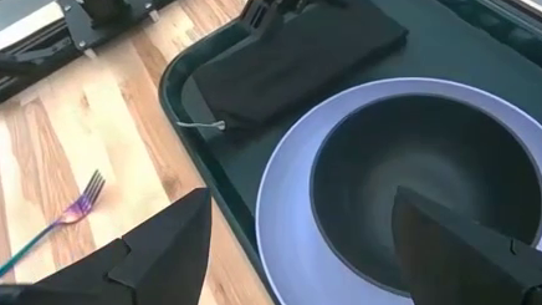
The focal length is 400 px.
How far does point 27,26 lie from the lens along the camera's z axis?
2.108ft

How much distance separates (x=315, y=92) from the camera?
0.437 m

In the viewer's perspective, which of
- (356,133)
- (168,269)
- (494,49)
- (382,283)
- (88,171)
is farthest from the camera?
(88,171)

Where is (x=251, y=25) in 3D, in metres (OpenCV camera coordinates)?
(-0.019, -0.124, 0.389)

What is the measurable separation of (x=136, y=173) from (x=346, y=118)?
0.250 meters

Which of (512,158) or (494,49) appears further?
(494,49)

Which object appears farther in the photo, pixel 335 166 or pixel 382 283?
pixel 335 166

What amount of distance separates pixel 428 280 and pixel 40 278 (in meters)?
0.425

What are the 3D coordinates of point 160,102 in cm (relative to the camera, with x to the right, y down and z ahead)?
(-12.8, -5.8, 46.4)

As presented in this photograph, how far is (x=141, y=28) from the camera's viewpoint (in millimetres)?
576

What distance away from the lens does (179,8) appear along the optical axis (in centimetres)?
57.8

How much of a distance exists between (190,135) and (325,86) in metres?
0.156

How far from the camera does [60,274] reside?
6.2 centimetres

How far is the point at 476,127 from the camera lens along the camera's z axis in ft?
0.978

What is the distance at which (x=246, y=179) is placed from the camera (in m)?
0.403

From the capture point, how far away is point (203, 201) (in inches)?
3.80

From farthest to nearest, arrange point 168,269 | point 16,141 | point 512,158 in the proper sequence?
point 16,141, point 512,158, point 168,269

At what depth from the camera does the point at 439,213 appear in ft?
0.291

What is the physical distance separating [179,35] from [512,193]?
1.437 feet

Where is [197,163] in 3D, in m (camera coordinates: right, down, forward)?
(-0.077, 0.011, 0.419)

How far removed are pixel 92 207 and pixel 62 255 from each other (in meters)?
0.056

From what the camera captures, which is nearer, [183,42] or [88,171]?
[88,171]

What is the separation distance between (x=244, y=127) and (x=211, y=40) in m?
0.140
